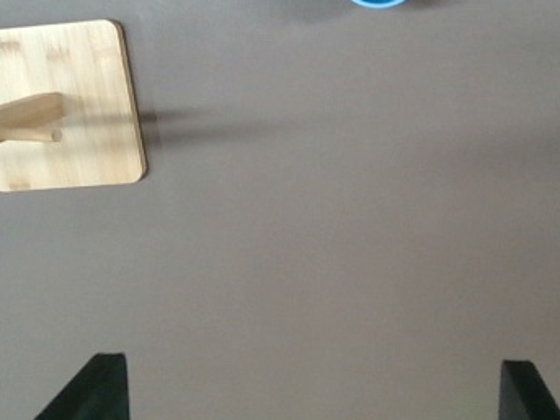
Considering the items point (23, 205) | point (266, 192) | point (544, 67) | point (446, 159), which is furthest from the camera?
point (23, 205)

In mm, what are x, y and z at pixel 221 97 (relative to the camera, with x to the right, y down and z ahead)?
(-56, -110, 618)

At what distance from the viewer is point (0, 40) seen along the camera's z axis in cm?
62.4

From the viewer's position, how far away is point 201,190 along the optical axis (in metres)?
0.654

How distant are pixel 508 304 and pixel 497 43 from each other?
0.269 meters

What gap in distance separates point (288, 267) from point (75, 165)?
0.775 ft

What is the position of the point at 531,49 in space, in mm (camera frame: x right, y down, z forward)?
(233, -148, 555)

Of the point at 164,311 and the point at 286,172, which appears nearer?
the point at 286,172

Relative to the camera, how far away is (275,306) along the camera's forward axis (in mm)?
686

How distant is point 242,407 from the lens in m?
0.736

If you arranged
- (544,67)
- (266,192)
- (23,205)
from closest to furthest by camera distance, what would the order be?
(544,67)
(266,192)
(23,205)

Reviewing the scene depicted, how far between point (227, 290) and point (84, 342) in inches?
6.98

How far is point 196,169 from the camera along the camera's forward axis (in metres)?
0.647

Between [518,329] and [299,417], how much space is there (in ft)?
0.857

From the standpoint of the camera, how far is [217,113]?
62.4cm

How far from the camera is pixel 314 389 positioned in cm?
71.4

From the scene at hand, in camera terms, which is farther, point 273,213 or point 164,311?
point 164,311

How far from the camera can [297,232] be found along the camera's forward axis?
0.653m

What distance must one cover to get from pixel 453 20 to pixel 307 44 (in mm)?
137

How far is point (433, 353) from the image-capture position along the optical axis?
0.677m

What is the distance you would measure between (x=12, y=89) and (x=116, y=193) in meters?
0.141

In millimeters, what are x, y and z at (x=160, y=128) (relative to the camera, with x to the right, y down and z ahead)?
(-116, -82, 639)

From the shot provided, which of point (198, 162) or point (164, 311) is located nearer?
point (198, 162)
